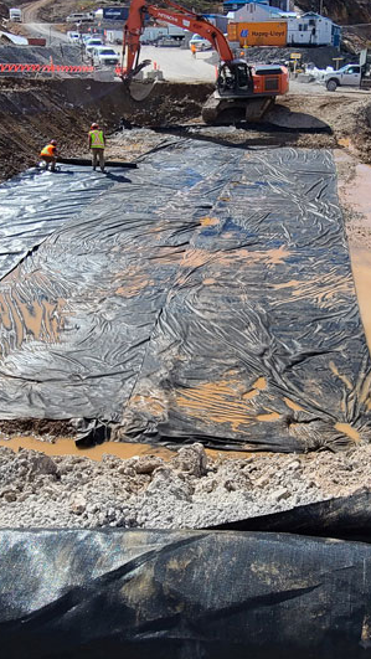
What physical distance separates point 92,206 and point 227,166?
5.60m

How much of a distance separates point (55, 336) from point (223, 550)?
5783 mm

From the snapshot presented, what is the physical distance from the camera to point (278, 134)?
22390 millimetres

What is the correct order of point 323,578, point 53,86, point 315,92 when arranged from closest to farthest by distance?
point 323,578, point 53,86, point 315,92

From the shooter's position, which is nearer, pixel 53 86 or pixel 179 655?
pixel 179 655

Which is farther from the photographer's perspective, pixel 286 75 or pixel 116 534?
pixel 286 75

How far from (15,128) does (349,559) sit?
59.1ft

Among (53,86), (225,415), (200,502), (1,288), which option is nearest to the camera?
(200,502)

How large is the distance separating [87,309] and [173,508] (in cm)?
542

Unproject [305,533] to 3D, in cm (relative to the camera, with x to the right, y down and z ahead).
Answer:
(67, 112, 343)

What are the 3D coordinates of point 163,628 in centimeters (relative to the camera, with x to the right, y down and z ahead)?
(-9, 140, 301)

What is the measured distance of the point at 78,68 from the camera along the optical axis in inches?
1128

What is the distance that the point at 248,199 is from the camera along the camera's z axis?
48.6ft

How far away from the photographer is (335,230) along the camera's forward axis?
1280 cm

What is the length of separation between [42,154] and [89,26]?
4285 cm

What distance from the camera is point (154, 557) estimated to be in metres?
3.24

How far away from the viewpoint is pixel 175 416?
6768mm

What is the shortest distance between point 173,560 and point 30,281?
7671 mm

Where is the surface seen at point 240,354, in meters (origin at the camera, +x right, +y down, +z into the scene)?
(0.71, 0.31, 7.89)

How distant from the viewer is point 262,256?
11.2 meters

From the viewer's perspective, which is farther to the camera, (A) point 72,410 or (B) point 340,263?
(B) point 340,263

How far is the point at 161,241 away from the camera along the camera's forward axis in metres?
11.9

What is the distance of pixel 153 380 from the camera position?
7.43 meters
